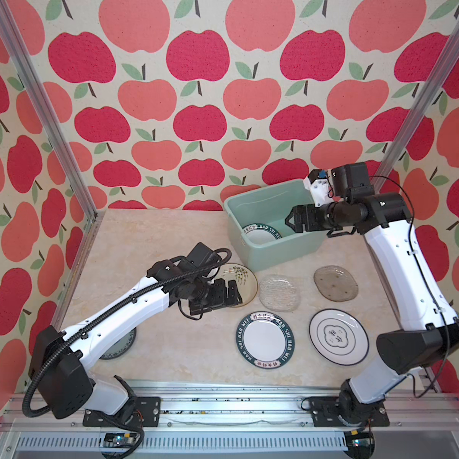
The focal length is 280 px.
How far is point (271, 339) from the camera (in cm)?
87.7
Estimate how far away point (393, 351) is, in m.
0.48
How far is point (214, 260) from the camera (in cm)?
61.9
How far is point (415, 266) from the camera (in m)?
0.46
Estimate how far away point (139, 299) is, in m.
0.50
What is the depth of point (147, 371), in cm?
82.9
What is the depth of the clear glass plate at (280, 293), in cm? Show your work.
Actual size: about 15.1 cm
Opposite edges: (258, 293), (302, 293)
Apparent size = 302 - 258 = 44 px
Distance = focal length * actual size / apparent size = 280 * 15.1 / 44 = 96.1 cm
